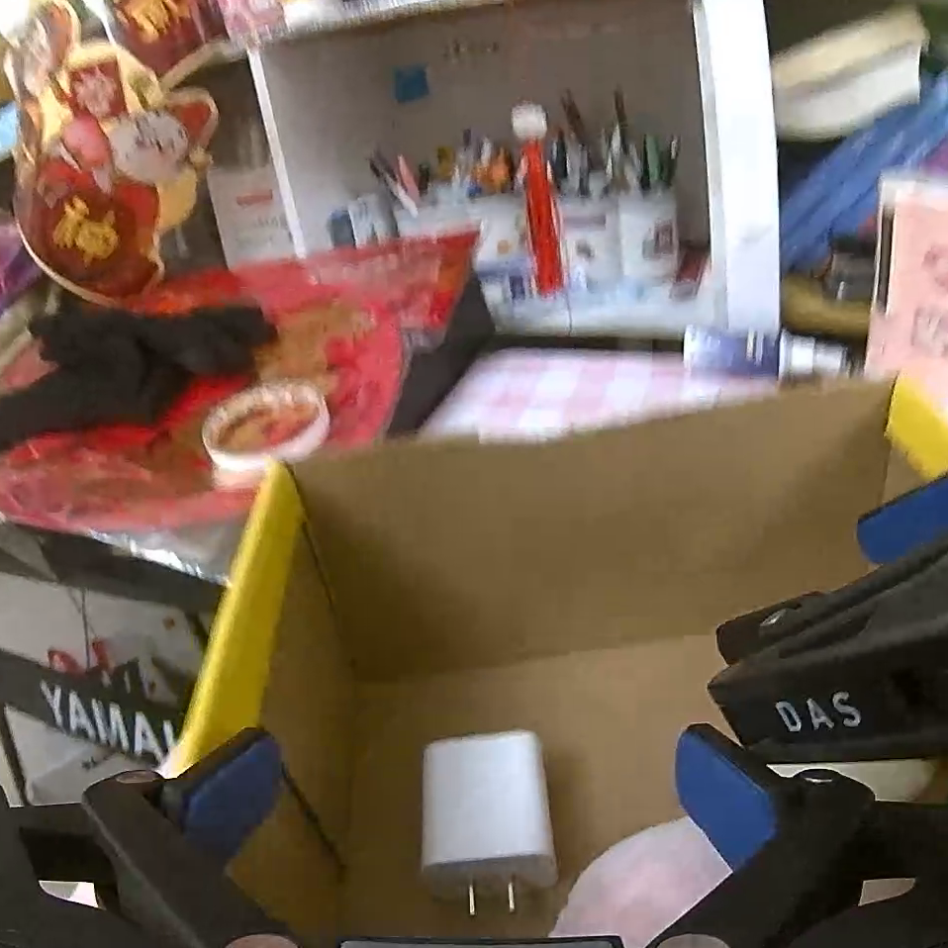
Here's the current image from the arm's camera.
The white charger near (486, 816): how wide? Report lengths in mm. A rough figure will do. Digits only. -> 43
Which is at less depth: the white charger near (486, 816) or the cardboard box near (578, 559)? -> white charger
